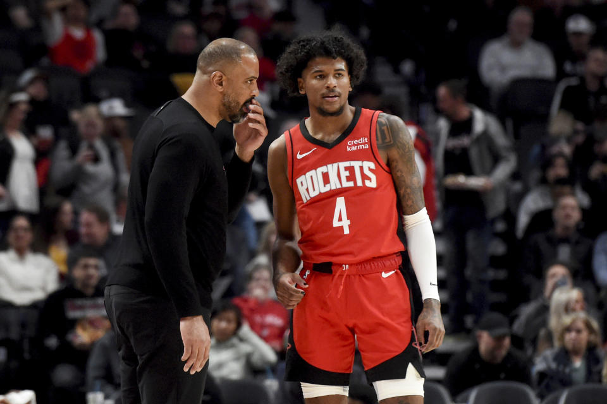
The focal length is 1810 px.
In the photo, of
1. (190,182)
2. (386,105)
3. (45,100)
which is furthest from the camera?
(45,100)

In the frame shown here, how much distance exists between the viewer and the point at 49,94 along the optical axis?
64.8 feet

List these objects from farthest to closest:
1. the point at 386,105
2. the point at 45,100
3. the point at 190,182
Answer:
the point at 45,100 → the point at 386,105 → the point at 190,182

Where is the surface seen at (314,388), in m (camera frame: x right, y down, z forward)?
(0.05, 0.84, 8.19)

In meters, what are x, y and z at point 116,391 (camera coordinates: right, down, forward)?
(-1.44, 1.46, 13.94)

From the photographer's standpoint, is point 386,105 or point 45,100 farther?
point 45,100

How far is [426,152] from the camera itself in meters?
16.4

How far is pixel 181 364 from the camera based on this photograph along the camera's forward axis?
7266 millimetres

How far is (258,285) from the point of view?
16.8 metres

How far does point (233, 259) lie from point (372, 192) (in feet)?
32.6

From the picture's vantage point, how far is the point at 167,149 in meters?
7.09

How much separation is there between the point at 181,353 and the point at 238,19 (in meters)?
17.5

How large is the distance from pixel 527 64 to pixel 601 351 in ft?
25.9

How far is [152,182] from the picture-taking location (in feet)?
23.1

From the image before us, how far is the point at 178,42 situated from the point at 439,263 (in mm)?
4134

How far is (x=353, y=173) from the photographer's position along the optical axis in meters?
8.17

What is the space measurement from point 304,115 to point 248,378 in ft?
23.1

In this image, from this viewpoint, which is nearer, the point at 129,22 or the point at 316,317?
the point at 316,317

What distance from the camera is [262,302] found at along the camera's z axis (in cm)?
1677

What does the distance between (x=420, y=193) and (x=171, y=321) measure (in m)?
1.54

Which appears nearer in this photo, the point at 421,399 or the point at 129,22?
the point at 421,399

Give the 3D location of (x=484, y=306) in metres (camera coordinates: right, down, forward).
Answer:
(1.74, 1.01, 17.48)

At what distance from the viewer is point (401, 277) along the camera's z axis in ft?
27.2
